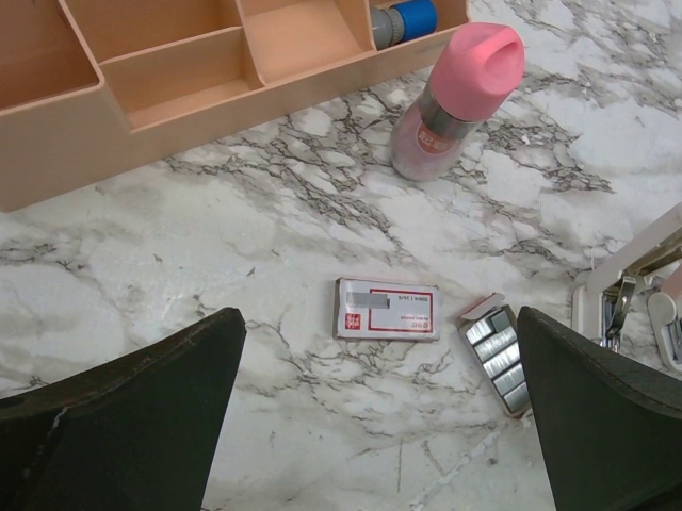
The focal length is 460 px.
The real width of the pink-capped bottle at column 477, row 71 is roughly 4 centimetres.
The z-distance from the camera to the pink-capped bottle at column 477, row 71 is 22 centimetres.
